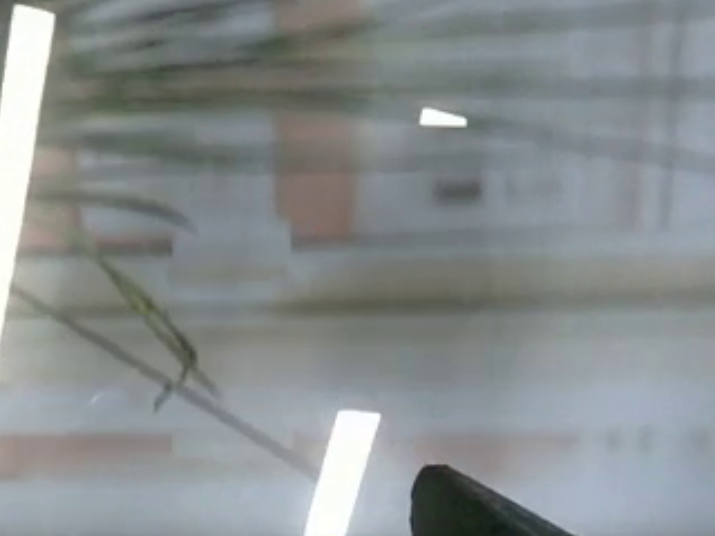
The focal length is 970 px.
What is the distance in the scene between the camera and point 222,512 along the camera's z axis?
229mm

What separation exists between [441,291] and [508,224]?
0.020 meters

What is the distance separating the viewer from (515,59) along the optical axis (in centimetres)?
21.2

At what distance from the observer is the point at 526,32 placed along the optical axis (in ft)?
0.691

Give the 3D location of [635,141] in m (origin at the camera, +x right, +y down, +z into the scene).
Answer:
(0.055, -0.025, 0.217)

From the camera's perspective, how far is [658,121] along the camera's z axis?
8.52 inches

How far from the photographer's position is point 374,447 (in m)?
0.228

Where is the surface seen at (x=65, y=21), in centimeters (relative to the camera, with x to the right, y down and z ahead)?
(-6.2, -5.3, 20.2)

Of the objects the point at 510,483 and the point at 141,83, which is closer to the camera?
the point at 141,83

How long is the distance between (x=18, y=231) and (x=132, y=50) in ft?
0.156

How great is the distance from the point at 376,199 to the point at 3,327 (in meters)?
0.090

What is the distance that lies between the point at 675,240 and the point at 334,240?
71 millimetres

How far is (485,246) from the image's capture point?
220 millimetres

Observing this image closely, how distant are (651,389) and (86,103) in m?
0.139

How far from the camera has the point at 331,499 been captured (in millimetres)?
230

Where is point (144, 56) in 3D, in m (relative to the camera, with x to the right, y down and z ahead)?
(-0.045, -0.045, 0.205)

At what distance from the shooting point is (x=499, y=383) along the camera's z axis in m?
0.227

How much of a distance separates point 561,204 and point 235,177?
0.226 ft

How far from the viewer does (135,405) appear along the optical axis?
0.726 ft

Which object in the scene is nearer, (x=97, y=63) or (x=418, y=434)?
(x=97, y=63)

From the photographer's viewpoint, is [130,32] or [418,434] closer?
[130,32]
